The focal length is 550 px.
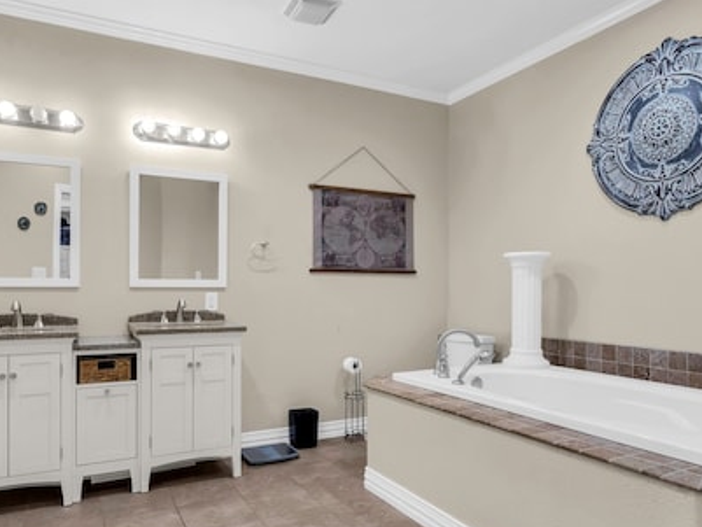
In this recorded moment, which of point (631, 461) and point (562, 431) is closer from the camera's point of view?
point (631, 461)

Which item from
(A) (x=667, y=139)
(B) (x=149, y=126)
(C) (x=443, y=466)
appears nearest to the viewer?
(C) (x=443, y=466)

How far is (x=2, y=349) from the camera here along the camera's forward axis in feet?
8.64

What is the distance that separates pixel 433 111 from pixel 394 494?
306cm

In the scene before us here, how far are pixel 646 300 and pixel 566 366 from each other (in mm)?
678

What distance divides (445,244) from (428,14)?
1.86m

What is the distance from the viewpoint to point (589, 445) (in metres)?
1.85

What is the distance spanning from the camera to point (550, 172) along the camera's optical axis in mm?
3628

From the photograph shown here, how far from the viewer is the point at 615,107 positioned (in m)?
3.20

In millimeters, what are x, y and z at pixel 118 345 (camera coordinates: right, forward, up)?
(-1247, 2927, -442)

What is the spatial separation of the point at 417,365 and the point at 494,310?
2.61 ft

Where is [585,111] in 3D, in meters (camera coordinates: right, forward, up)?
(1.45, 3.39, 0.94)

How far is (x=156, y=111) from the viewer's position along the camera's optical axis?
11.5 ft

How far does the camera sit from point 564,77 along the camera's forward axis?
11.6 ft

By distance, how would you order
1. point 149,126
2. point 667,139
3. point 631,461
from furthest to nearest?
point 149,126
point 667,139
point 631,461

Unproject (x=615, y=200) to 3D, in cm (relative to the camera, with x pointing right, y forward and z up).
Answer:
(154, 319, 37)

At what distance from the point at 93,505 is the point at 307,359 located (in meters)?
1.63

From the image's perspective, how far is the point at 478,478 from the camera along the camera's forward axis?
89.0 inches

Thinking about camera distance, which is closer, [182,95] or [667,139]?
[667,139]

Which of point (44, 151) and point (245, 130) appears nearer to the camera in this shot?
point (44, 151)

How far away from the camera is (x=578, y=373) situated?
125 inches

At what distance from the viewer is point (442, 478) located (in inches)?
97.1

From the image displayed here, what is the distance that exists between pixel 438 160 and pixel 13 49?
119 inches
